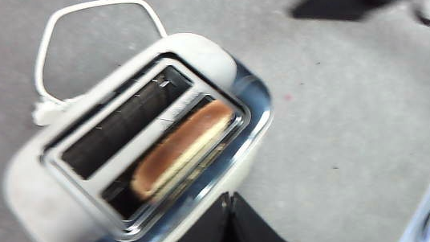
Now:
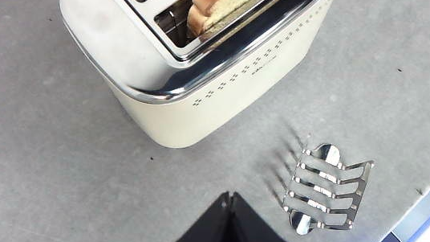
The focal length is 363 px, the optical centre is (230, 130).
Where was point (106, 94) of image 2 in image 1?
hidden
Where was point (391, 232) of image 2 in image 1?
out of view
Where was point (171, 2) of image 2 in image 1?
[113, 176]
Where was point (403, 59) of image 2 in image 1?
[337, 156]
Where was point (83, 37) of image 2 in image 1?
[30, 224]
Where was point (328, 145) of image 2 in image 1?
out of view
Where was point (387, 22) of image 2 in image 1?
[317, 124]
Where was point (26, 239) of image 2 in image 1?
out of view
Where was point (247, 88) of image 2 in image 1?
hidden
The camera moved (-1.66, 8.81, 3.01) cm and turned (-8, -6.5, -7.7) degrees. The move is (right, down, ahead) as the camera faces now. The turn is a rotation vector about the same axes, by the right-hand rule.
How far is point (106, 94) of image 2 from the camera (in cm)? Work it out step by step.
Same point in image 1: hidden, so can't triangulate
Estimated depth ~ 47.3 cm
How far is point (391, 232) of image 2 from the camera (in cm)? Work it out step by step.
Same point in image 1: out of view, so can't triangulate
Estimated depth ~ 43.8 cm
